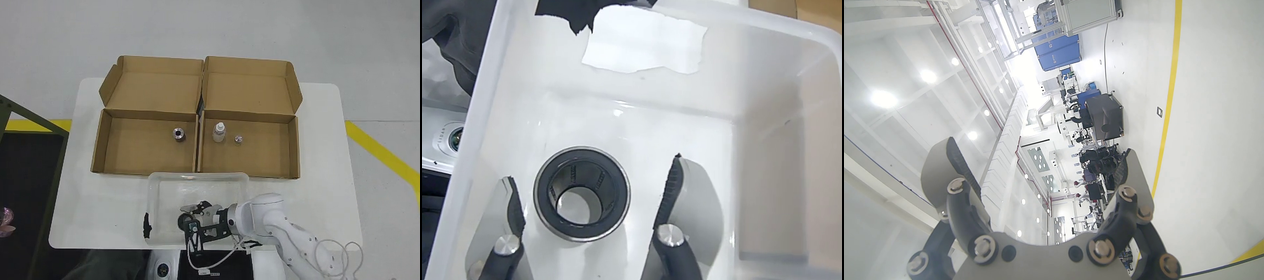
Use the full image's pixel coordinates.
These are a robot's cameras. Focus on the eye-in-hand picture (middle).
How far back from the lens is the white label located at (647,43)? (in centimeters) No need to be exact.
16
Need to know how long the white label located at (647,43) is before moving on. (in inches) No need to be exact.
3
